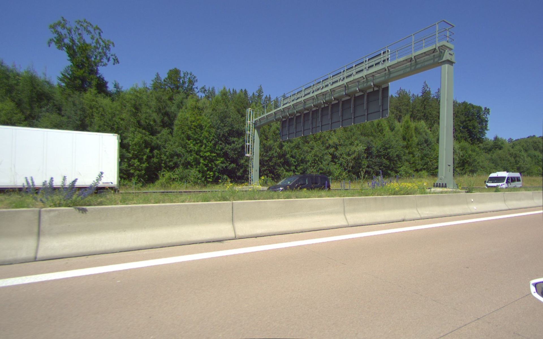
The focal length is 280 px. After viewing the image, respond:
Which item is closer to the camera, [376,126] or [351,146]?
[351,146]

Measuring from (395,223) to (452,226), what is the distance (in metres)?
1.54

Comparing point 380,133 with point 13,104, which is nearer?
point 13,104

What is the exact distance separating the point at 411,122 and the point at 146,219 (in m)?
70.8

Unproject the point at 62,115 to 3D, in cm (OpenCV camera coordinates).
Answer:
(-2581, -663, 3400)

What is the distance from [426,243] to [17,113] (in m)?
37.9

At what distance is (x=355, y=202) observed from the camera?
338 inches

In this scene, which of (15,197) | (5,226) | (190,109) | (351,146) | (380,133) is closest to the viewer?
(5,226)

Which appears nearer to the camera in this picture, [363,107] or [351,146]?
[363,107]

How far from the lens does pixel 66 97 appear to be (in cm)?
3267

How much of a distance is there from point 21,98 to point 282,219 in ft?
128

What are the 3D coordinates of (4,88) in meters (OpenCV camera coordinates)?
(-28.47, -8.46, 29.44)

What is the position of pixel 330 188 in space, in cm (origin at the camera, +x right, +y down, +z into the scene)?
(212, 59, 1034)

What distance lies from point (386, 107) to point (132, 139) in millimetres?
15209

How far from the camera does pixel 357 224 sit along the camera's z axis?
8071 mm

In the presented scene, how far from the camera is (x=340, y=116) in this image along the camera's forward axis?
20.3m

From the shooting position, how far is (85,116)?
32187mm

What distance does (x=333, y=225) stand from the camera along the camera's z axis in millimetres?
7839

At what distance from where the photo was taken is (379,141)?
173 feet

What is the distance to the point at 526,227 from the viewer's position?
26.7 ft

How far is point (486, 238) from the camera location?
662cm

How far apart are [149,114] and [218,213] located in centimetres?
3516

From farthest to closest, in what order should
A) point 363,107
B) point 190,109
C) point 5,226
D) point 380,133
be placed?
point 380,133 > point 190,109 > point 363,107 > point 5,226
